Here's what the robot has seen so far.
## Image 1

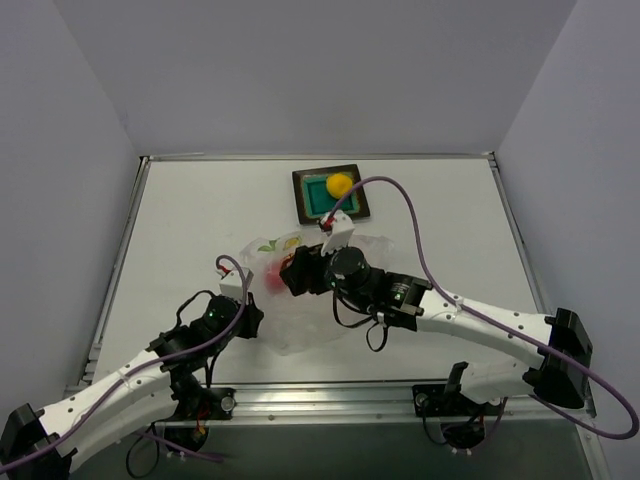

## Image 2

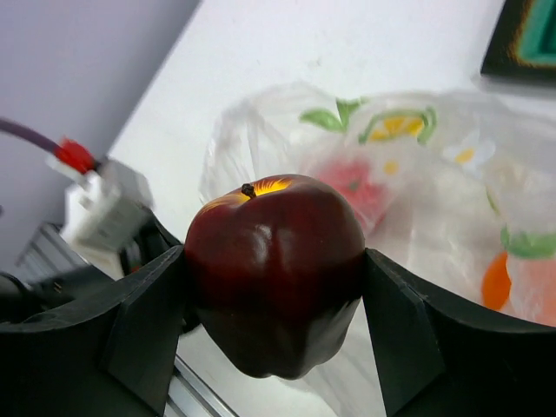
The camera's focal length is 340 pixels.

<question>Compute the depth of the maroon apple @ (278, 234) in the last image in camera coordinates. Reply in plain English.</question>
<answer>It's 10.9 centimeters away.</answer>
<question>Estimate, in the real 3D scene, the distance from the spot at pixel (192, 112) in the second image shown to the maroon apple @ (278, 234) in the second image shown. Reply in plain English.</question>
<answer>Looks like 44.8 centimeters.</answer>
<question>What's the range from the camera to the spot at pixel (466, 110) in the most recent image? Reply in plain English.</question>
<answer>The spot at pixel (466, 110) in the most recent image sits about 35.0 centimeters away.</answer>
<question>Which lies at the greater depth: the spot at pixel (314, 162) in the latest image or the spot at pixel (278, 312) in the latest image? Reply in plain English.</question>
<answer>That's the spot at pixel (314, 162) in the latest image.</answer>
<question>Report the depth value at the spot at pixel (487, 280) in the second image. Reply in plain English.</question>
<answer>It's roughly 29.5 centimeters from the lens.</answer>
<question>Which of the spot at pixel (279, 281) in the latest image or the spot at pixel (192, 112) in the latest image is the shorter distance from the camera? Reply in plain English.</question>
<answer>The spot at pixel (279, 281) in the latest image is closest.</answer>
